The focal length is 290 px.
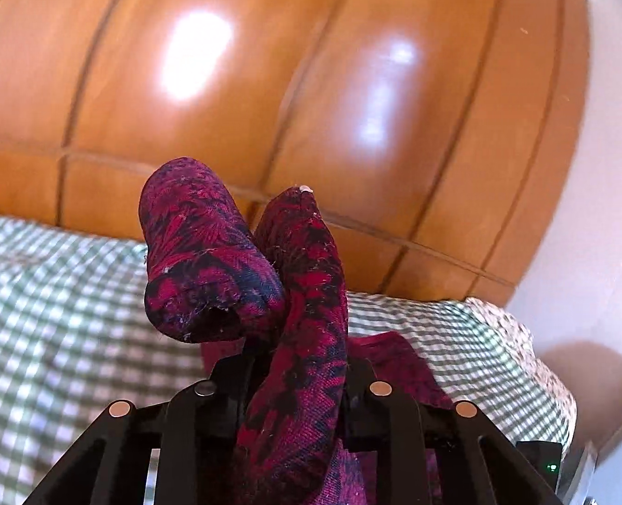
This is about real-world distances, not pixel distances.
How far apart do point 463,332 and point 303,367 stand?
2.346 ft

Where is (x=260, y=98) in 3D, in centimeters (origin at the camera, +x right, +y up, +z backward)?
(-7.8, 25.1, -41.2)

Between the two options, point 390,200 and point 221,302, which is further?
point 390,200

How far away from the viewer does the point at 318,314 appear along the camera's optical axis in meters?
0.088

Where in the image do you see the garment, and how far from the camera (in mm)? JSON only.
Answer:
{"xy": [303, 326], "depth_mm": 85}

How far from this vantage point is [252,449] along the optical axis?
0.187 ft

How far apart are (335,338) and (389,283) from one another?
632 millimetres

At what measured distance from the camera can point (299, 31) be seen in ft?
1.211

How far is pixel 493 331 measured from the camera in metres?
0.728

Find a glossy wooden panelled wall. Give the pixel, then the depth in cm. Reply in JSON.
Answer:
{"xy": [247, 95], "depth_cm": 40.3}

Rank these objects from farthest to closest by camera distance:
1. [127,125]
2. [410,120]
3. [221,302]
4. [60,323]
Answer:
[410,120] > [127,125] > [60,323] > [221,302]

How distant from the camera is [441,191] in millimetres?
596

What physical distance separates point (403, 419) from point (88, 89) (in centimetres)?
55.5

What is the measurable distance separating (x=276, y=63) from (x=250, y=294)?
17.36 inches

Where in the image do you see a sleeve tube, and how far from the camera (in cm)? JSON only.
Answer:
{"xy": [206, 261], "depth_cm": 8.2}

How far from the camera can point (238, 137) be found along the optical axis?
1.420 ft

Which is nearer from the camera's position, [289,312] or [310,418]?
[310,418]

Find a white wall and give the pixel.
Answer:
(609, 187)

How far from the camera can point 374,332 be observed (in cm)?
48.7

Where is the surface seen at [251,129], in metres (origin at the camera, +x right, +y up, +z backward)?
(-0.095, 0.202, -0.433)

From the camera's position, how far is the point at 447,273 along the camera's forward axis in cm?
73.2
